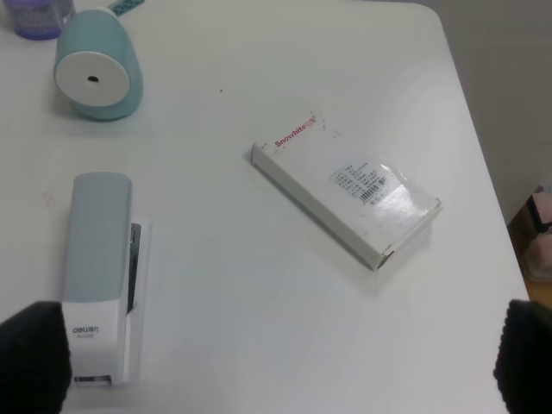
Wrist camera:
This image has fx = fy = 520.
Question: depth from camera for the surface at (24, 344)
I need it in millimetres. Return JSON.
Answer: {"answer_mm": 98}

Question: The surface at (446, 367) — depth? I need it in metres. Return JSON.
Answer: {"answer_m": 0.385}

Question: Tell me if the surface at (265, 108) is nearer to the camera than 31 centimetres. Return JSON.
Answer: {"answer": false}

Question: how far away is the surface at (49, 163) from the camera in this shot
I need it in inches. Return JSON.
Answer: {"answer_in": 18.4}

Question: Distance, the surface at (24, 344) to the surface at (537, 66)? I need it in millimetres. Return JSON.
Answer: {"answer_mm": 823}

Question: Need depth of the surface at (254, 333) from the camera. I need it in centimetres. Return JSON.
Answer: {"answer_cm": 38.8}

